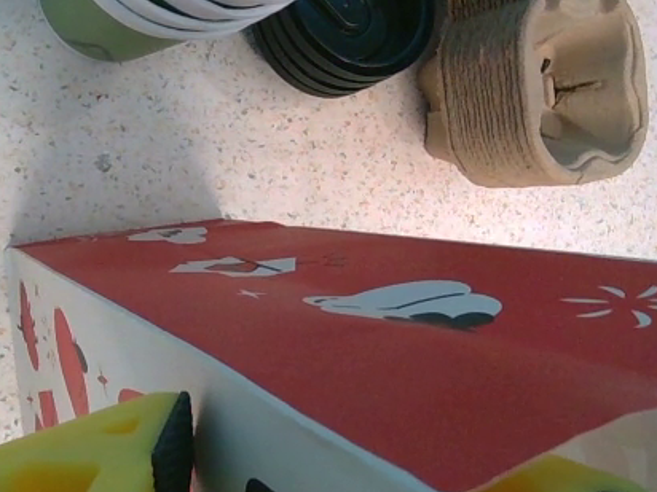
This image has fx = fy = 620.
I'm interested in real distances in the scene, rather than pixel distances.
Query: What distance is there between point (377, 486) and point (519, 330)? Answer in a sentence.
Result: Point (519, 330) lies at a distance from point (377, 486) of about 0.055 meters.
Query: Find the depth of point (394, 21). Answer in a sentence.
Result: Point (394, 21) is at a depth of 0.334 meters.
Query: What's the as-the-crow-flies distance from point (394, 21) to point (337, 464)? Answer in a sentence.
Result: distance from point (394, 21) to point (337, 464) is roughly 0.304 meters
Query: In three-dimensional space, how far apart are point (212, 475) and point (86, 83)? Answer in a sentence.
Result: Between point (212, 475) and point (86, 83), the distance is 0.238 meters.
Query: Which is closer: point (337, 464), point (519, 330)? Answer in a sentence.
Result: Between point (519, 330) and point (337, 464), the nearer to the camera turns out to be point (337, 464).
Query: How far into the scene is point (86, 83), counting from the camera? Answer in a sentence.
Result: The z-distance from the camera to point (86, 83) is 0.283 meters.
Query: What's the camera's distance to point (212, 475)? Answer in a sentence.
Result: The camera is separated from point (212, 475) by 0.098 meters.
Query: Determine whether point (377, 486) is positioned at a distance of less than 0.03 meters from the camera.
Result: No.
